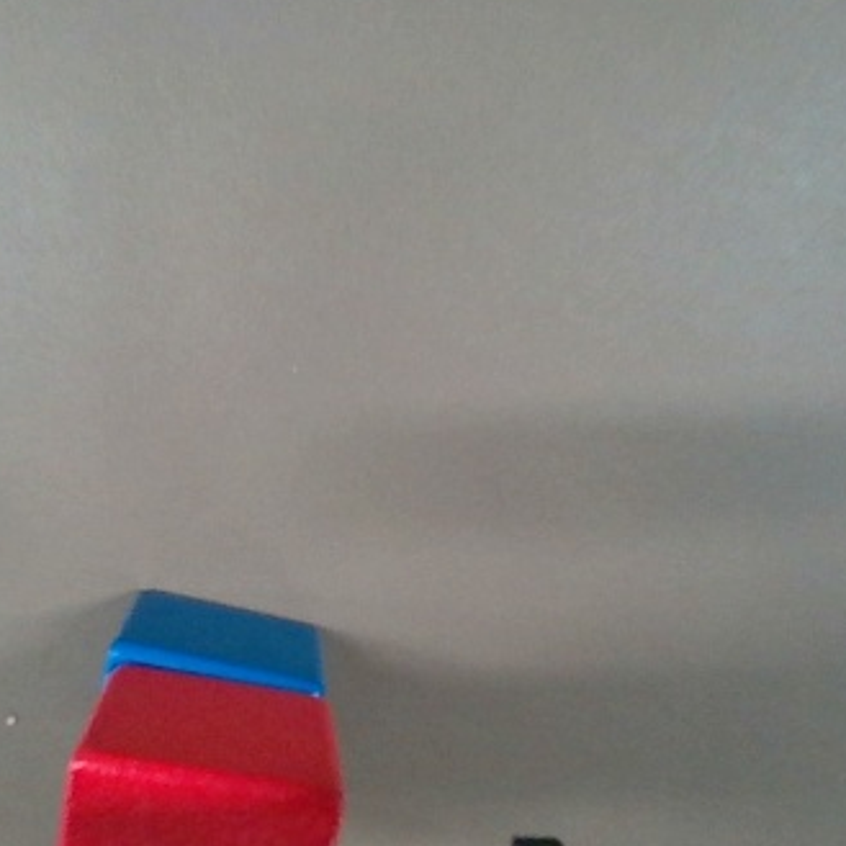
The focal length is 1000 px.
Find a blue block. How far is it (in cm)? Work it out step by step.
Location: (171, 631)
Endpoints: (122, 631), (319, 653)
Size in the image = sqrt((319 - 122)**2 + (653 - 631)**2) = 198 px
Actual size ~ 4.9 cm
Distance = focal length * actual size / size in the image = 1000 * 4.9 / 198 = 24.7 cm
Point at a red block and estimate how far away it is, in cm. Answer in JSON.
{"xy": [199, 829], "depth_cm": 16.2}
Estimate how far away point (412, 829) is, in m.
0.278
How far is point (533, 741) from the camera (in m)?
0.273
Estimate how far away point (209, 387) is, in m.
0.258
